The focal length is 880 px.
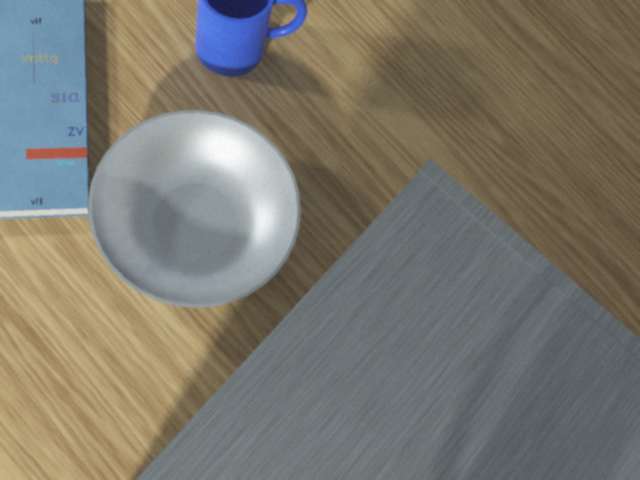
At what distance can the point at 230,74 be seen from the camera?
2.842 ft

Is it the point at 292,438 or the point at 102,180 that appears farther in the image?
the point at 102,180

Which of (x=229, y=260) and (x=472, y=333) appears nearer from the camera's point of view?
(x=472, y=333)

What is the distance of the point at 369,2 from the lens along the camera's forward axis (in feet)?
3.03

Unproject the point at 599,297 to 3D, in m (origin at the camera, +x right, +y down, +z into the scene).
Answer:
(0.274, 0.056, 0.862)

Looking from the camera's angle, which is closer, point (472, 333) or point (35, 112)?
point (472, 333)

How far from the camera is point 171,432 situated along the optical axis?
0.76 meters

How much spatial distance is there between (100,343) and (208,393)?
0.10 m

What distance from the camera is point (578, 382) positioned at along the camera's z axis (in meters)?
0.54

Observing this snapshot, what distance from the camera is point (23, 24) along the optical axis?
829 mm

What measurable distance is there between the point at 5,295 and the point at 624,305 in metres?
0.58

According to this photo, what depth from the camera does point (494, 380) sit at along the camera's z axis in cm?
52.8

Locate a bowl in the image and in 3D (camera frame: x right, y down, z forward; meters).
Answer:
(194,208), at (-0.117, -0.029, 0.818)

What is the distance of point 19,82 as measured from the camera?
0.81 meters

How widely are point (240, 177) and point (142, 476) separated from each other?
0.40 m

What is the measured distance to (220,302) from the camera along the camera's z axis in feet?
2.46

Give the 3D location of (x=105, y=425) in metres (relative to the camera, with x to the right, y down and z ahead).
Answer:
(-0.182, 0.158, 0.748)
